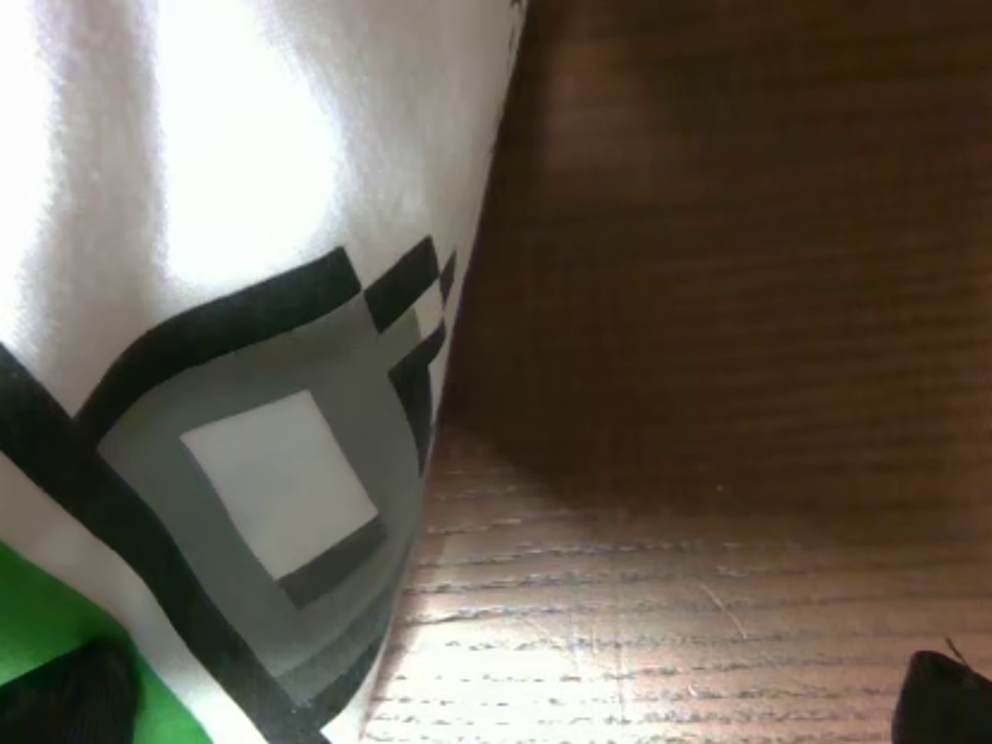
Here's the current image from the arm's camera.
whats the distance to the fabric @ <120, 204> from the gripper fingers

7.1 cm

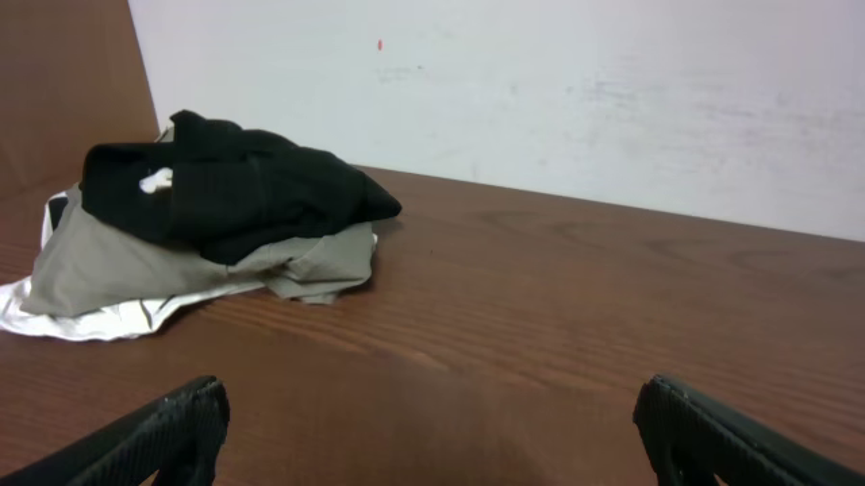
whats the distance to the cloth @ <262, 191> from the gripper fingers

29.0 cm

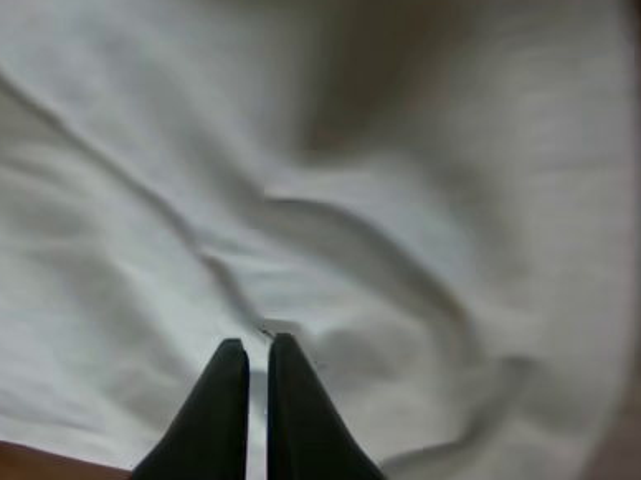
whats the distance to the white cloth @ <63, 213> from the gripper fingers

9.4 cm

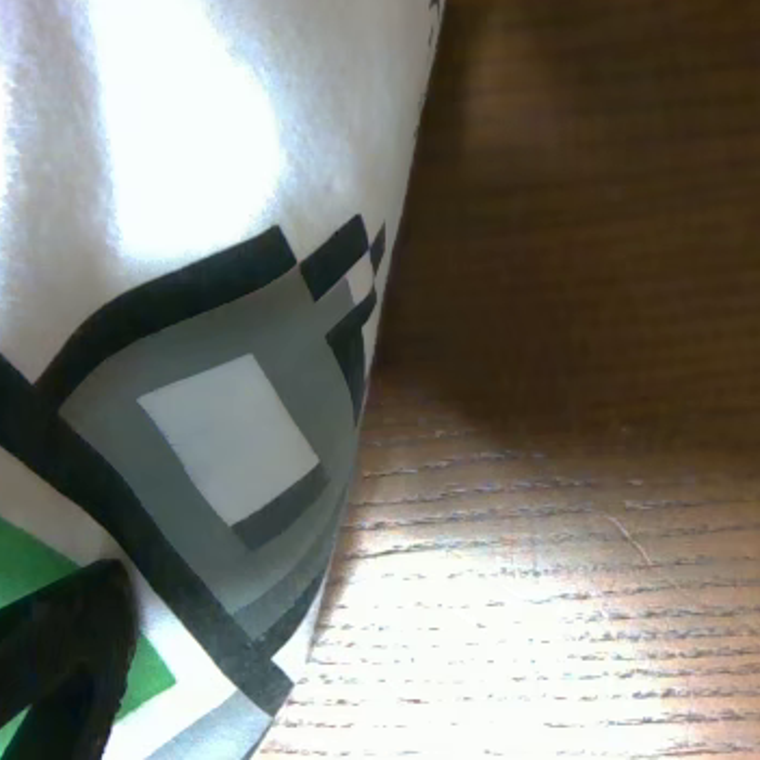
whats the distance to the fabric @ <105, 161> from the gripper fingers

7.2 cm

